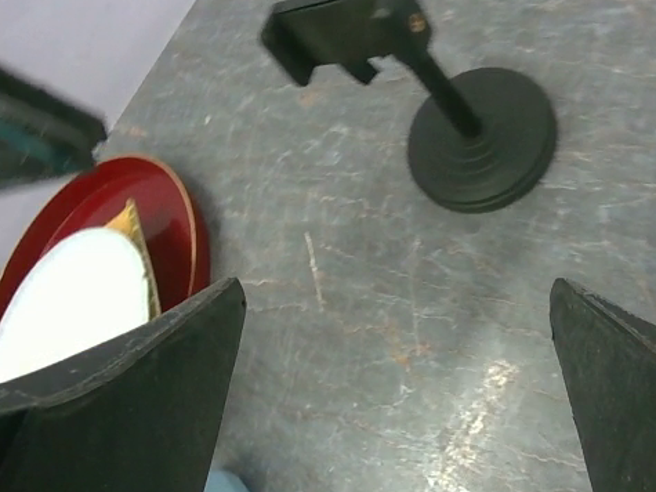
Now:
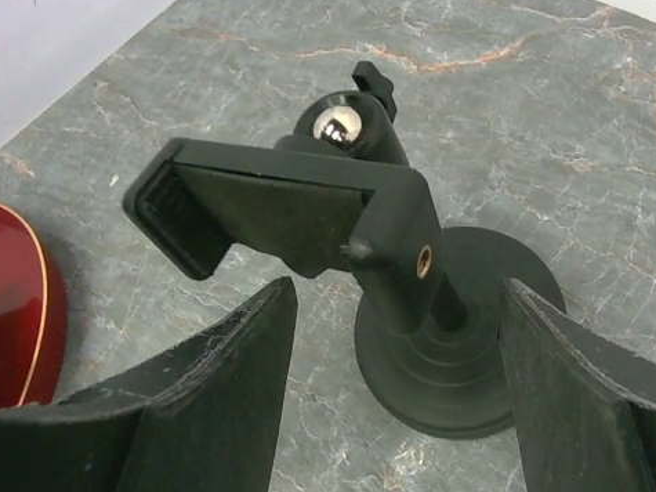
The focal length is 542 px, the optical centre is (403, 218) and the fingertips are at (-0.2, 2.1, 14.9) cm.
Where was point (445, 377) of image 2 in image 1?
[475, 167]
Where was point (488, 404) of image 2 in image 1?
[508, 174]
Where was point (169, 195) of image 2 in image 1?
[280, 34]
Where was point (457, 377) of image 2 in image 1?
[483, 165]
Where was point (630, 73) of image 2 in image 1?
out of view
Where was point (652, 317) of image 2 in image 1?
[615, 94]
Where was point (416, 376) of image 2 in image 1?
[455, 173]
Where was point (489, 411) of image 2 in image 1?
[510, 178]
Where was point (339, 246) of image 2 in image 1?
[371, 20]
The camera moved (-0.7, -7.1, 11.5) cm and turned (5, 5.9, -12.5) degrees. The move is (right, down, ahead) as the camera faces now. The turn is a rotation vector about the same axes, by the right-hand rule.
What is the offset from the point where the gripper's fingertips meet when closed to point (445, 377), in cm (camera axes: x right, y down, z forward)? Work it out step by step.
In image 1: (475, 167)
Lens distortion: small
Corrected for the turn = (475, 167) rotated by (-5, -5.9, 12.5) degrees = (423, 225)
Shift in y = 225 - 377 = -152 px
Pixels from centre = 225 - 218 = 7 px
Depth = (focal length × move down - pixels from centre × move ahead) / shift = (542 × (-7.1) - 7 × 11.5) / (-152) = (-3848.2 - 80.5) / (-152) = -3928.7 / (-152) = 25.8 cm
Right of the camera = (x - centre x) × depth / focal length = (445 - 403) × 25.8 / 542 = 2.0 cm
Down from the camera = (y - centre y) × depth / focal length = (377 - 218) × 25.8 / 542 = 7.6 cm
From the fingertips = (right, down, depth) - fingertips = (2.0, 7.6, 25.8) - (-0.2, 2.1, 14.9) = (2.2, 5.5, 10.9) cm
Would closing now pinch that exact spot? no
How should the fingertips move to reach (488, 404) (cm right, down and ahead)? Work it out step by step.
In image 1: (508, 174)
Lens distortion: small
Corrected for the turn = (508, 174) rotated by (-5, -5.9, 12.5) degrees = (453, 239)
Shift in y = 239 - 404 = -165 px
Pixels from centre = 239 - 218 = 21 px
Depth = (focal length × move down - pixels from centre × move ahead) / shift = (542 × (-7.1) - 21 × 11.5) / (-165) = (-3848.2 - 241.5) / (-165) = -4089.7 / (-165) = 24.8 cm
Right of the camera = (x - centre x) × depth / focal length = (488 - 403) × 24.8 / 542 = 3.9 cm
Down from the camera = (y - centre y) × depth / focal length = (404 - 218) × 24.8 / 542 = 8.5 cm
From the fingertips = (right, down, depth) - fingertips = (3.9, 8.5, 24.8) - (-0.2, 2.1, 14.9) = (4.1, 6.4, 9.9) cm
Would closing now pinch that exact spot? no
